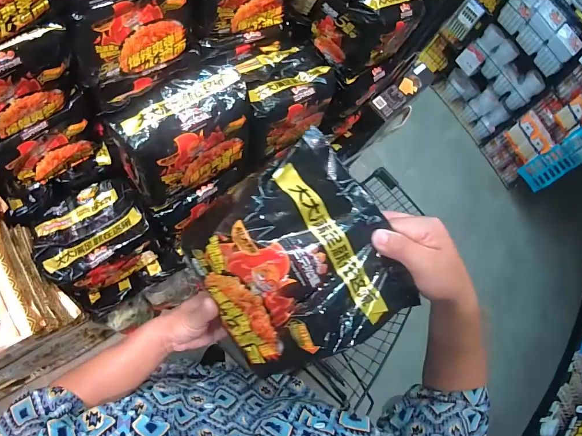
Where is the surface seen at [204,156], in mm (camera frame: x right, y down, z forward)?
(-132, -93, 526)

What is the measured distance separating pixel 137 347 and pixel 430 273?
362 millimetres

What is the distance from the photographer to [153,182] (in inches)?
19.66

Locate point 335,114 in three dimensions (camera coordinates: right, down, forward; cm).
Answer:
(9.5, -21.0, 70.4)

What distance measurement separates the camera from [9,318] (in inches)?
12.81

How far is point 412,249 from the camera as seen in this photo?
1.083 ft

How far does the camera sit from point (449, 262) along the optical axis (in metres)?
0.326

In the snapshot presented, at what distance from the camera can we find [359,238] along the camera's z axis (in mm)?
351

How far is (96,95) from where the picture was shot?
456 mm

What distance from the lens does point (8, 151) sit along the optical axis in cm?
39.8

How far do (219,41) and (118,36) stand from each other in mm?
197

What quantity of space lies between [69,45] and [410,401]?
68.2 cm

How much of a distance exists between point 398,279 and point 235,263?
0.166 m

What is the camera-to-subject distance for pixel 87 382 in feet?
1.270

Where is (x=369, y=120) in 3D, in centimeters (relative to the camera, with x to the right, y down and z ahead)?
(20.4, -24.2, 86.6)

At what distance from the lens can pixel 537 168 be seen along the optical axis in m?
2.070
